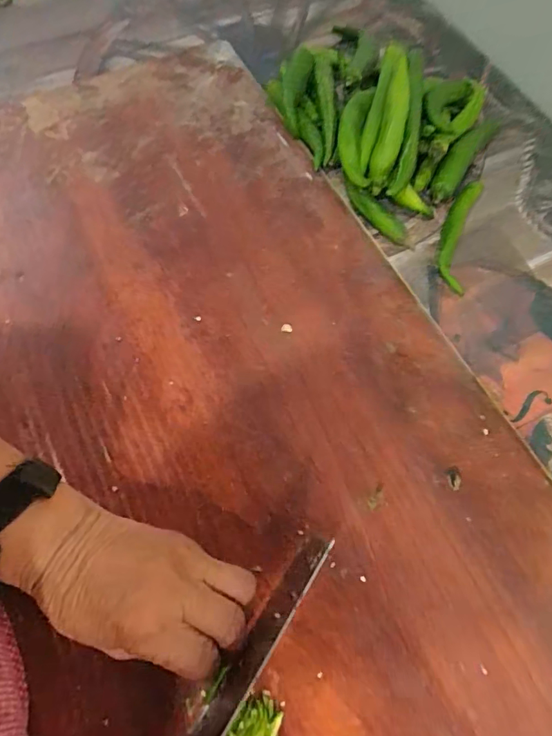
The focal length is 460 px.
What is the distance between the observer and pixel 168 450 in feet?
1.144

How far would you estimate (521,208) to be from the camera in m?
0.492

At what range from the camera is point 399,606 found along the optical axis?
0.311 meters

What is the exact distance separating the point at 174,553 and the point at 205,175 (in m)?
0.373

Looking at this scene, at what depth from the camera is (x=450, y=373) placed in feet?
1.285

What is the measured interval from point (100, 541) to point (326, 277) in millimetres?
286

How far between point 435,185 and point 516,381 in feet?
0.719

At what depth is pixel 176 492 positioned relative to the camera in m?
0.338

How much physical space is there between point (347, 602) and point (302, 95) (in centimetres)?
50.1

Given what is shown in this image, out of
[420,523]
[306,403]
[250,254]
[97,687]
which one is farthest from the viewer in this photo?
[250,254]

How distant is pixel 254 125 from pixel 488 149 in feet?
0.864

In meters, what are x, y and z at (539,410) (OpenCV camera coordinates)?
(0.221, 0.035, 0.387)

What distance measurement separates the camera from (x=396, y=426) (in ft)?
1.200

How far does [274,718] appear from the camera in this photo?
0.277 m

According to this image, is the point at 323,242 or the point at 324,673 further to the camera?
the point at 323,242

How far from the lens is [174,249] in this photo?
0.436 m

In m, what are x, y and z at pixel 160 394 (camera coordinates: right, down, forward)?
(-0.092, 0.021, 0.367)

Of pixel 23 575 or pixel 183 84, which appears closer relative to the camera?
pixel 23 575

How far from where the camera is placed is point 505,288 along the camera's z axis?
447mm

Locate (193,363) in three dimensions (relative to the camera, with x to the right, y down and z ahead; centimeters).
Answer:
(-6.8, -0.3, 38.2)

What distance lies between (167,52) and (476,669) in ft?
2.229

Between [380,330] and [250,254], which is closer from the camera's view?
[380,330]

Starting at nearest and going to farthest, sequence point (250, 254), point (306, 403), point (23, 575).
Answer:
point (23, 575), point (306, 403), point (250, 254)
